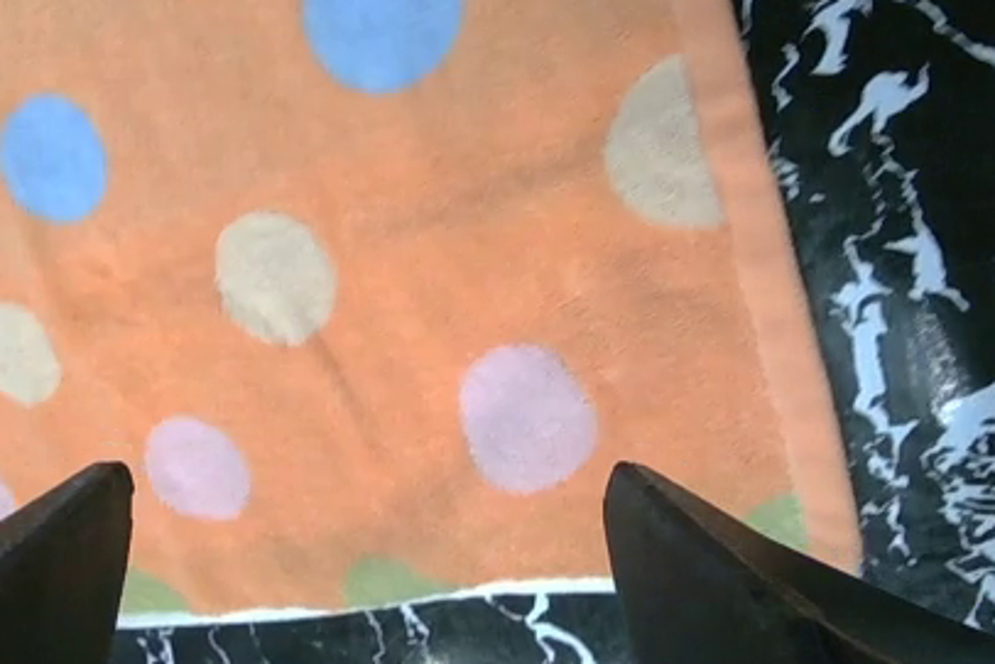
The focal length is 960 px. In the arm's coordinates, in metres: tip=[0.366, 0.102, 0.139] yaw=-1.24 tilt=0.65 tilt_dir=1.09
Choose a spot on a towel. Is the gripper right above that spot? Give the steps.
Towel: pixel (314, 182)
Where the gripper would land: (596, 257)
Error right in the image ≈ -0.084 m
Error up in the image ≈ 0.011 m
Image right, in the arm's axes = (cos(yaw), sin(yaw)) = (cos(-1.24), sin(-1.24)) = (0.325, -0.946)
Image up, in the arm's axes = (-sin(yaw), cos(yaw)) = (0.946, 0.325)
Move = error right * image right + error up * image up = -0.084 * (0.325, -0.946) + 0.011 * (0.946, 0.325) = (-0.017, 0.083) m
Goal = tip + move = (0.366, 0.102) + (-0.017, 0.083) = (0.349, 0.185) m
Distance to move = sqrt((-0.017)^2 + 0.083^2) = 0.085 m
Lined up (within 0.02 m)? 0.085 >= 0.02, so no
